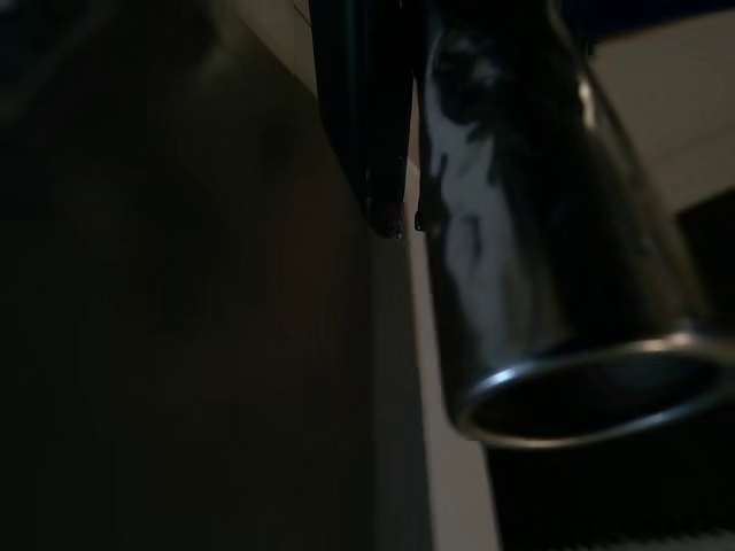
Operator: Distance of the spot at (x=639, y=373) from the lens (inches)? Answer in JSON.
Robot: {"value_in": 2.1}
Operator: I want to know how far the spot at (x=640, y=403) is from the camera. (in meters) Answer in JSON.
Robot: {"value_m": 0.054}
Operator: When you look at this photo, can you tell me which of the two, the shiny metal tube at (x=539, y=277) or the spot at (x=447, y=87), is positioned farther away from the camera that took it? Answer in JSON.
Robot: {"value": "spot at (x=447, y=87)"}
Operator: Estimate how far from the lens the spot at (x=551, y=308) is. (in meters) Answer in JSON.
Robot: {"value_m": 0.048}
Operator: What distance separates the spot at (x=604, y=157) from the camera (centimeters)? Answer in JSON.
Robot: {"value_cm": 5.6}
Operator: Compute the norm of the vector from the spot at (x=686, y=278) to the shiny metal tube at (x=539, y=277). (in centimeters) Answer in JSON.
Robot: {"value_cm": 1.4}
